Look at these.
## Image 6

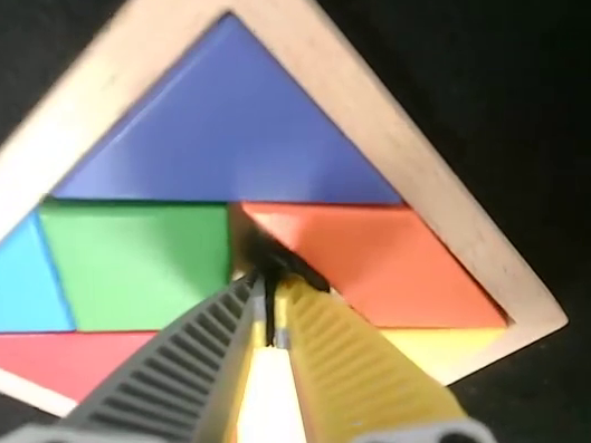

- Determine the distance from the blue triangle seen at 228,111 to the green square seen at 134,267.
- 44 millimeters
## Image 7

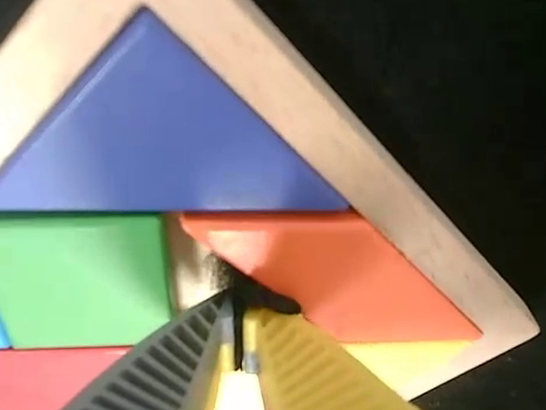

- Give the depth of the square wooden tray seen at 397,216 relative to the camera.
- 101 millimeters
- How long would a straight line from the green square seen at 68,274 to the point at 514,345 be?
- 108 millimeters
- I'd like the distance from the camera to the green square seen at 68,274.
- 106 millimeters
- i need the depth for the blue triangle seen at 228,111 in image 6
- 87 millimeters
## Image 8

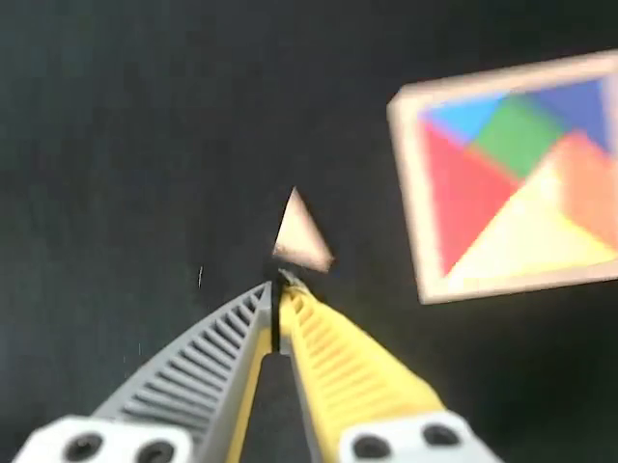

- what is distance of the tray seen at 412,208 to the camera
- 244 millimeters
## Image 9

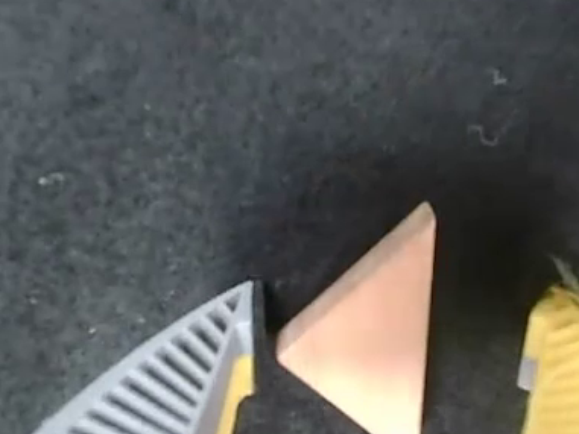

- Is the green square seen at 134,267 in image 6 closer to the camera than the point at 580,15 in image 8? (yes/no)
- yes
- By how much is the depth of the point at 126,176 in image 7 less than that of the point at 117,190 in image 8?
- 168 millimeters
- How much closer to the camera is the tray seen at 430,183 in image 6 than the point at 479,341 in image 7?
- 28 millimeters
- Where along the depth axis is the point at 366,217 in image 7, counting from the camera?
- 101 millimeters
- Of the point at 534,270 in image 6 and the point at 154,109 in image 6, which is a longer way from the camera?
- the point at 534,270 in image 6
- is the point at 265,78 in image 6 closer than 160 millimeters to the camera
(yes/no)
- yes
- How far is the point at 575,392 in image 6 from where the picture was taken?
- 156 millimeters
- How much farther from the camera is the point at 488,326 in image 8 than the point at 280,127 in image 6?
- 167 millimeters
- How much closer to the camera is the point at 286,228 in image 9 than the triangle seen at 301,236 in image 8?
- 146 millimeters
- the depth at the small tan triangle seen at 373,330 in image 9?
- 112 millimeters
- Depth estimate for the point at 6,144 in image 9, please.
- 96 millimeters
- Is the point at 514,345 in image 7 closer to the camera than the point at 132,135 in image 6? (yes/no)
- no
